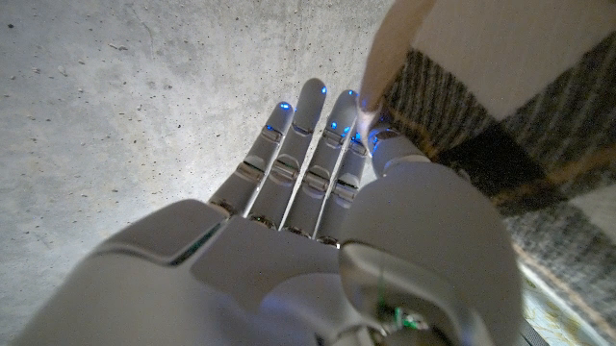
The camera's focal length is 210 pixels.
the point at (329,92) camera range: 60.7 centimetres
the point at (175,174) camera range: 51.2 centimetres
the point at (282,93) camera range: 52.6 centimetres
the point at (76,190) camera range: 41.6 centimetres
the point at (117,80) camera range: 34.5 centimetres
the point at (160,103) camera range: 39.7 centimetres
